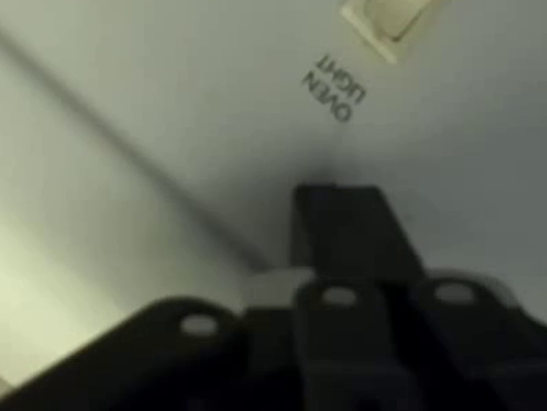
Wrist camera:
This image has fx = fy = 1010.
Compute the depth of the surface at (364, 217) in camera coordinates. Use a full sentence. The range from the camera to the surface at (364, 217) is 157 millimeters.
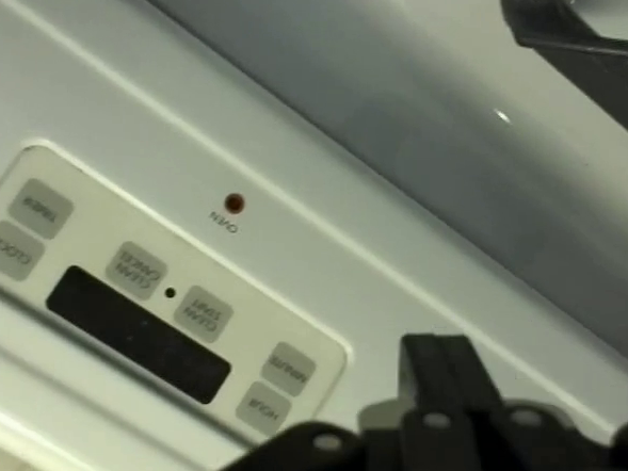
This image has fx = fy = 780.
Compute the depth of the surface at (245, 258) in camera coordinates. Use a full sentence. The range from the camera to the surface at (245, 258) is 297 millimeters.
